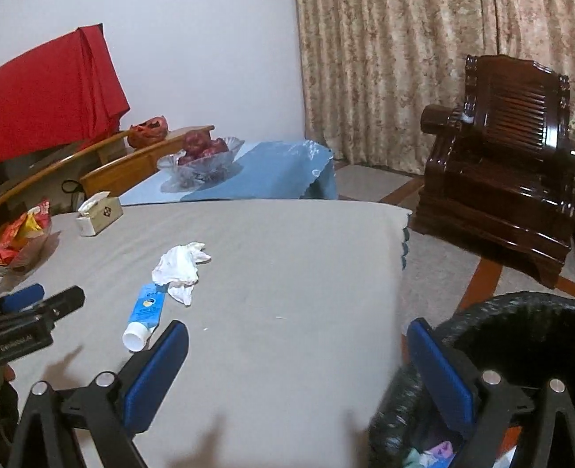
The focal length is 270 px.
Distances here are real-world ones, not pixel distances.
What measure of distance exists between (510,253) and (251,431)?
54.27 inches

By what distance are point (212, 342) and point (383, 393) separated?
18.1 centimetres

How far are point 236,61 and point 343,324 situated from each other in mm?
2182

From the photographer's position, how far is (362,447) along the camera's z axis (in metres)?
0.15

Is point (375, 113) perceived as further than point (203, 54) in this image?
Yes

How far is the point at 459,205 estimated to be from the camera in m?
1.03

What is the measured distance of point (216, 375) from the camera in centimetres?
23.1

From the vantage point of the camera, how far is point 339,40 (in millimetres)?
1858

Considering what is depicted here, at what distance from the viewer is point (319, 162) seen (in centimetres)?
99.1

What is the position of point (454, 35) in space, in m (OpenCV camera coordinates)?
(1.089, -1.344, 1.188)

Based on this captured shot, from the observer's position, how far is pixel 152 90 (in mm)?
1460

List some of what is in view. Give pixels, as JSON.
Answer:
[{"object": "black bin", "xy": [563, 362]}]

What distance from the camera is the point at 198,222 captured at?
526 mm

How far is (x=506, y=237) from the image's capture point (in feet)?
2.91

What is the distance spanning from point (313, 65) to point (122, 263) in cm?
244.3

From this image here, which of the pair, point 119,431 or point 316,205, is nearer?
point 119,431

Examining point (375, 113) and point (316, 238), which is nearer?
point (316, 238)

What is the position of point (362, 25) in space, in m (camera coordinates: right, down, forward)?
(0.578, -1.680, 1.651)
